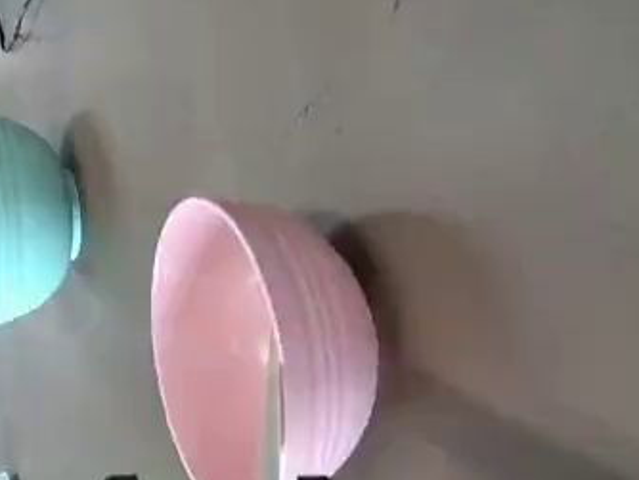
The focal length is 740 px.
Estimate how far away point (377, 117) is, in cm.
26.2
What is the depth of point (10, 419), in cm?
125.0
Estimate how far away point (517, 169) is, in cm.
20.6
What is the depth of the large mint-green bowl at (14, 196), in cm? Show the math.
Real span ≈ 16.5 cm
Opposite edges: (6, 120), (24, 314)
Apparent span = √((24 - 6)² + (314 - 120)²) = 195 px
Depth = focal length × real span / apparent span = 740 × 16.5 / 195 = 62.6 cm
